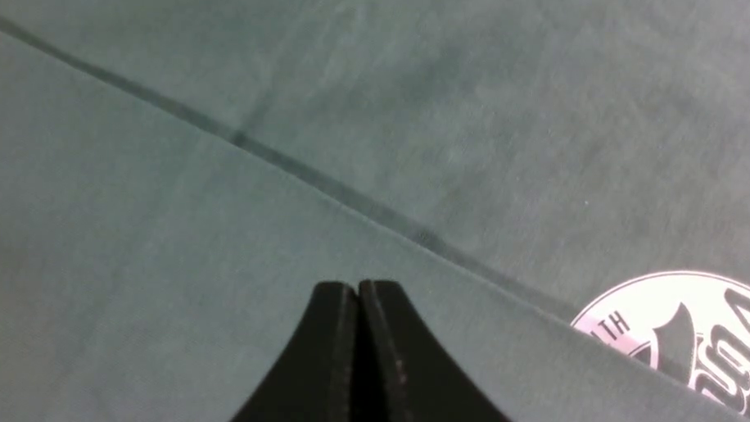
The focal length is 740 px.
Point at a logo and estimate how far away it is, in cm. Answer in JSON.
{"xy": [722, 336], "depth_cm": 21.0}
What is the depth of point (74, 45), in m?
0.227
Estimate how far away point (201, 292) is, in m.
0.212
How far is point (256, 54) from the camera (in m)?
0.225
